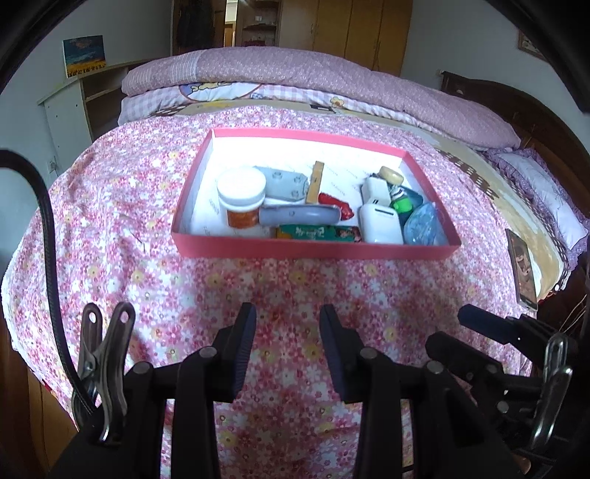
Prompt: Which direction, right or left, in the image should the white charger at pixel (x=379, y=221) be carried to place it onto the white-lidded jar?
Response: left

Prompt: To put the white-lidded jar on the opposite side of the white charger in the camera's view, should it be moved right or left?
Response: right

